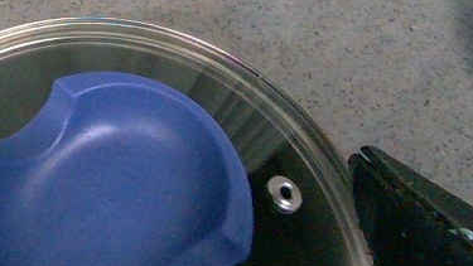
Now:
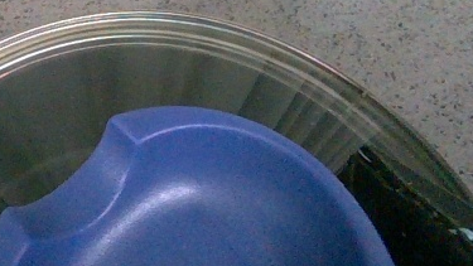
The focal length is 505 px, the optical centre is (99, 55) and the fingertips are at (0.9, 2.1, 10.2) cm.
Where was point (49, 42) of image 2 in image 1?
[13, 42]
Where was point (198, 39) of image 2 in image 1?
[138, 39]
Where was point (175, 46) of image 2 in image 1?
[120, 45]
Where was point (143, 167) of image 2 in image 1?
[80, 115]
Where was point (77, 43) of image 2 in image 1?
[37, 42]
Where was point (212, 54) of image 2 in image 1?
[151, 52]
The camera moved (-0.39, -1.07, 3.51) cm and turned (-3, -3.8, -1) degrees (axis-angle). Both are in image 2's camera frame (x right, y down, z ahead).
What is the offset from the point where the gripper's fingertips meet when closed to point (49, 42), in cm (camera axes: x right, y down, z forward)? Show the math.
In image 1: (13, 42)
Lens distortion: small
Without the rotation = (13, 42) rotated by (3, 3.8, 1) degrees = (47, 15)
Disparity in y = 15 − 42 = -27 px
Pixels from centre = 15 − 55 = -40 px
Depth = (focal length × move down − pixels from centre × move ahead) ÷ disparity = (505 × (-1.07) − (-40) × 3.51) ÷ (-27) = (-540.35 − (-140.4)) ÷ (-27) = -399.95 ÷ (-27) = 14.8 cm
Right of the camera = (x − centre x) × depth ÷ focal length = (49 − 99) × 14.8 ÷ 505 = -1.5 cm
Down from the camera = (y − centre y) × depth ÷ focal length = (42 − 55) × 14.8 ÷ 505 = -0.4 cm
From the fingertips = (right, down, depth) − fingertips = (-1.5, -0.4, 14.8) − (0.9, 2.1, 10.2) = (-2.4, -2.5, 4.6) cm
Between the fingers? no
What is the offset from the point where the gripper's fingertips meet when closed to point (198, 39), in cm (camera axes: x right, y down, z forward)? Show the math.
In image 1: (138, 39)
Lens distortion: small
Without the rotation = (138, 39) rotated by (3, 3.8, 1) degrees = (173, 13)
Disparity in y = 13 − 39 = -26 px
Pixels from centre = 13 − 55 = -42 px
Depth = (focal length × move down − pixels from centre × move ahead) ÷ disparity = (505 × (-1.07) − (-42) × 3.51) ÷ (-26) = (-540.35 − (-147.42)) ÷ (-26) = -392.93 ÷ (-26) = 15.1 cm
Right of the camera = (x − centre x) × depth ÷ focal length = (198 − 99) × 15.1 ÷ 505 = 3.0 cm
Down from the camera = (y − centre y) × depth ÷ focal length = (39 − 55) × 15.1 ÷ 505 = -0.5 cm
From the fingertips = (right, down, depth) − fingertips = (3.0, -0.5, 15.1) − (0.9, 2.1, 10.2) = (2.1, -2.6, 4.9) cm
Between the fingers? no
